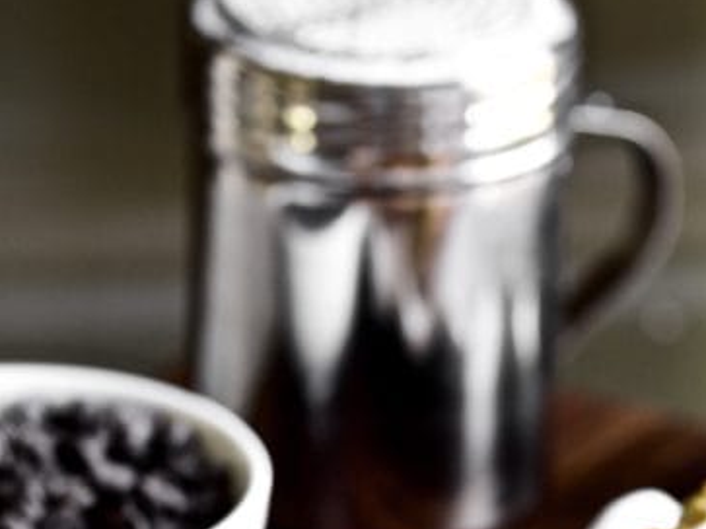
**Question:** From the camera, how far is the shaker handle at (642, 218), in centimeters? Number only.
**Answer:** 73.9

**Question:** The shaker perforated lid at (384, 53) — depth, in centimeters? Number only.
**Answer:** 65.9

